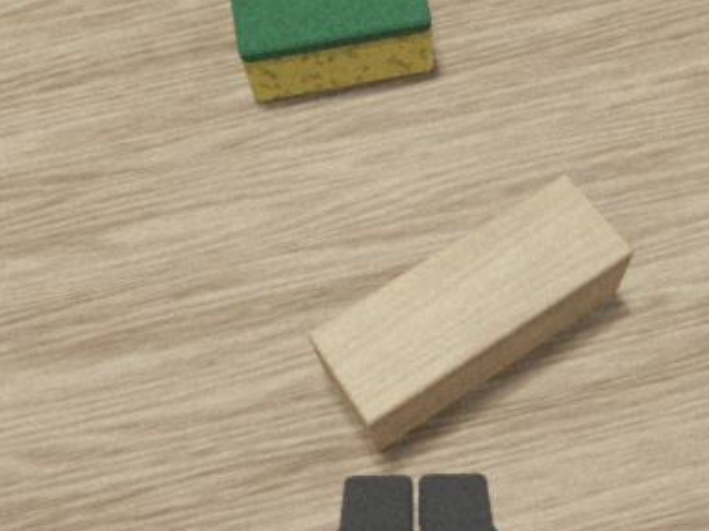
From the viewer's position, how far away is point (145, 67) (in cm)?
33.1

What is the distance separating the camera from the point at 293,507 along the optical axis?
0.813 feet

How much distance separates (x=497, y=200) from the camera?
288mm

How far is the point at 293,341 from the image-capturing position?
0.272 meters

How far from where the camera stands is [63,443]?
0.266 metres

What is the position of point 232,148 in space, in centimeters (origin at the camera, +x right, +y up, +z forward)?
(-4.4, 4.3, 31.0)

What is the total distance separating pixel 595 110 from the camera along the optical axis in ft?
0.985

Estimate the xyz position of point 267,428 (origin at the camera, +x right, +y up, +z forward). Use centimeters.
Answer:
(-2.7, -5.2, 26.0)

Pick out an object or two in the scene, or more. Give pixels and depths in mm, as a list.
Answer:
- block (471, 309): 236 mm

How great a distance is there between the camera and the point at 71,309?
28.7cm

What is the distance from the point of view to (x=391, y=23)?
0.958 feet
